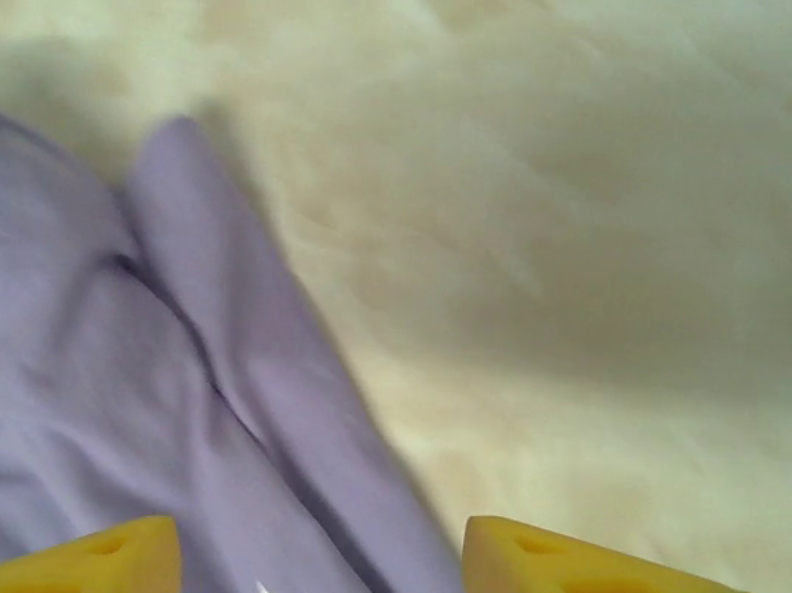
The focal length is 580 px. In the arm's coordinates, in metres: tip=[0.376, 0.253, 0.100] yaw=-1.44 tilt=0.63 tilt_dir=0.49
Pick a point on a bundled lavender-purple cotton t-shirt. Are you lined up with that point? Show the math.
Bundled lavender-purple cotton t-shirt: at (79, 357)
Going straight down, the gripper lands at: (390, 476)
Error right in the picture ≈ -0.091 m
Error up in the picture ≈ 0.036 m
Picture right, in the arm's axes = (cos(yaw), sin(yaw)) = (cos(-1.44), sin(-1.44)) = (0.130, -0.991)
Picture up, in the arm's axes = (-sin(yaw), cos(yaw)) = (0.991, 0.130)
Move = error right × picture right + error up × picture up = -0.091 × (0.130, -0.991) + 0.036 × (0.991, 0.130) = (0.024, 0.095) m
Target = tip + move = (0.376, 0.253) + (0.024, 0.095) = (0.400, 0.348) m
Distance to move = √(0.024² + 0.095²) = 0.098 m
Lined up (within 0.02 m)? 0.098 ≥ 0.02, so no
